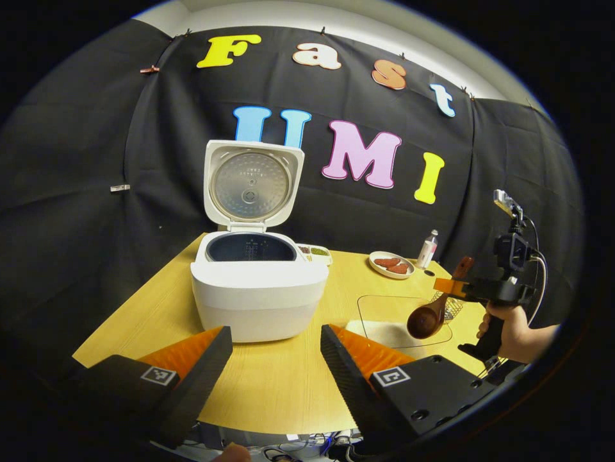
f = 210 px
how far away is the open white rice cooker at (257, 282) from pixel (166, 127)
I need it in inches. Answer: 35.5 inches
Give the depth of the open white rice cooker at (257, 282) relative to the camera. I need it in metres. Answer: 0.268 metres
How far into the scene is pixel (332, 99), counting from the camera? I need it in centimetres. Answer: 73.6 centimetres
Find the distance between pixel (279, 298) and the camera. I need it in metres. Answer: 0.281 metres
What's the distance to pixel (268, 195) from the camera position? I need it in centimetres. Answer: 50.5 centimetres
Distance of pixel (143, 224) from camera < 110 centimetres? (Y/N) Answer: Y
